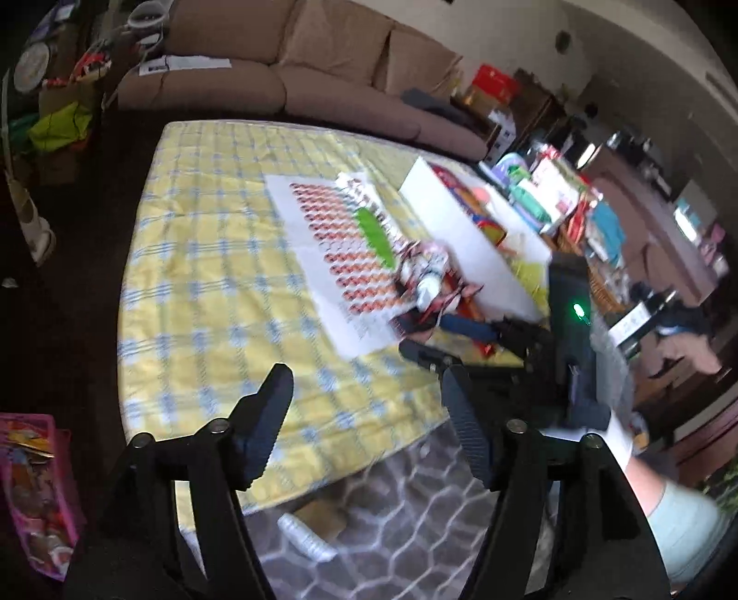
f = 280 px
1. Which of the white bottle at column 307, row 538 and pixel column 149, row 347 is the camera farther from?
Pixel column 149, row 347
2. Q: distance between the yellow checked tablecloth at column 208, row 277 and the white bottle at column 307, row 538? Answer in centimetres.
About 20.3 centimetres
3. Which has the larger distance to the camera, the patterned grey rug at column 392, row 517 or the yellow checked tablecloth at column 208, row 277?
The yellow checked tablecloth
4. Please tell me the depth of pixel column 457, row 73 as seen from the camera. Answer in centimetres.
About 156.0 centimetres
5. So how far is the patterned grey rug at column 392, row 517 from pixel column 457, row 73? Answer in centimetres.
About 240.5 centimetres
